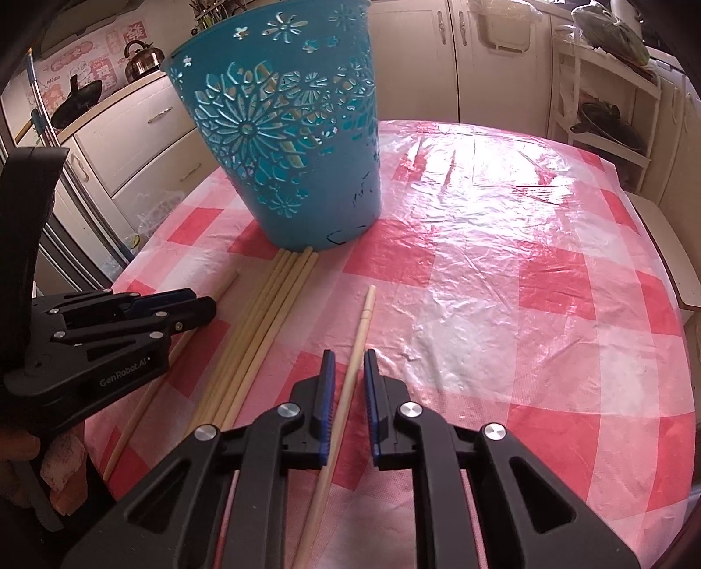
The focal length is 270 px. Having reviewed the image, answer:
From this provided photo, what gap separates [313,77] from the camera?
0.310ft

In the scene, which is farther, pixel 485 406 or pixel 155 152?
pixel 155 152

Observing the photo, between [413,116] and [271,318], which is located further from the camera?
[413,116]

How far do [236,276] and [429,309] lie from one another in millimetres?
140

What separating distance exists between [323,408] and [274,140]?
0.123m

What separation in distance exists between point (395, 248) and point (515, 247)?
8.4 centimetres

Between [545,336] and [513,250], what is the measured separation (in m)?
0.066

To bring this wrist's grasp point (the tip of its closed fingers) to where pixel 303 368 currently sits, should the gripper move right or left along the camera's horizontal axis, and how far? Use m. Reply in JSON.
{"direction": "left", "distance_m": 0.026}

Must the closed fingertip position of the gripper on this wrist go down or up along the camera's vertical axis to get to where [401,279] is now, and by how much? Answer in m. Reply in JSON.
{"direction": "up", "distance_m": 0.045}

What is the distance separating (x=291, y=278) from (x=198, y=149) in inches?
51.11

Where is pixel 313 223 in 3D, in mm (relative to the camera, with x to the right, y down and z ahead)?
(-24, -45, 169)

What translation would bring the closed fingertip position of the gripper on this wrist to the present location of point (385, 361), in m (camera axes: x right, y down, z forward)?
(0.016, -0.002, 0.002)

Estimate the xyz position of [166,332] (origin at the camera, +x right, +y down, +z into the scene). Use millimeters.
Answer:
(-93, 20, 112)

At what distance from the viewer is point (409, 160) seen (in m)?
0.246

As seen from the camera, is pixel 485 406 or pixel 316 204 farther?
pixel 316 204

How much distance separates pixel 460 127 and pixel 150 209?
106.6 cm

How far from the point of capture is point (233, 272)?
19.3 centimetres

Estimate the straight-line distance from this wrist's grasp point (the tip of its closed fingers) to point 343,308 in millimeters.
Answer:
39

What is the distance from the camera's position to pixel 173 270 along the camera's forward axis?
21.5 cm

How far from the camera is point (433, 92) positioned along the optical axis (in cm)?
79.0

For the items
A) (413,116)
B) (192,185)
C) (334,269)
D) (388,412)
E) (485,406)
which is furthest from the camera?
(192,185)

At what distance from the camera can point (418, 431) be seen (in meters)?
0.071

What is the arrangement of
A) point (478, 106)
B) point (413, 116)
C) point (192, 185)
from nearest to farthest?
point (478, 106) < point (413, 116) < point (192, 185)

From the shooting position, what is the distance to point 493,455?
55 mm

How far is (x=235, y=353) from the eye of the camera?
0.149m

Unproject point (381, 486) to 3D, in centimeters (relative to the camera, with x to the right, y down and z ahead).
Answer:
(1.3, 8.3, 9.3)

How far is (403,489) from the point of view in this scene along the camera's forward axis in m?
0.090
